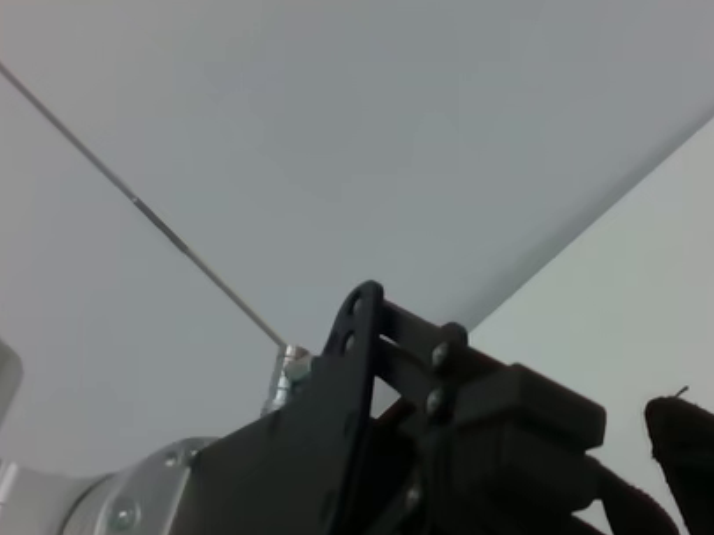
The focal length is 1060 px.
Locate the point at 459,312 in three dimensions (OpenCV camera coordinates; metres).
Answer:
(0.070, 0.030, 0.717)

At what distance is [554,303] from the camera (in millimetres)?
653

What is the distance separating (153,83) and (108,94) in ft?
0.085

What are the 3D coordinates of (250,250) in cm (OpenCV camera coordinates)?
(-6.6, -1.0, 66.5)

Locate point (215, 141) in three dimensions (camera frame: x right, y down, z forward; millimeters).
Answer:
(-84, -74, 635)

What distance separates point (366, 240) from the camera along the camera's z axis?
0.682 metres

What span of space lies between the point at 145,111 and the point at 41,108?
5.6 centimetres

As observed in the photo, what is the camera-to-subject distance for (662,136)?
70.7 cm

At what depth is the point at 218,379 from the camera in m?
0.694

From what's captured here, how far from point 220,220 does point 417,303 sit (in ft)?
0.474

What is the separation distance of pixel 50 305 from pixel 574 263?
1.057 feet

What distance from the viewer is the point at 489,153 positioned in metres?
0.682

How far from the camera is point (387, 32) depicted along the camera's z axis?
0.636 m

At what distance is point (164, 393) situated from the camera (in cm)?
68.8

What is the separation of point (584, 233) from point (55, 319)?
33.5 cm

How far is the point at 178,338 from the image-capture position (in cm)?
67.6

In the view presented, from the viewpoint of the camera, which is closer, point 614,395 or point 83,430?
point 614,395

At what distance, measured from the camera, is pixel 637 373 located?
56.0 centimetres

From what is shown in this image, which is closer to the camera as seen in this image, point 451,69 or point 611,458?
point 611,458
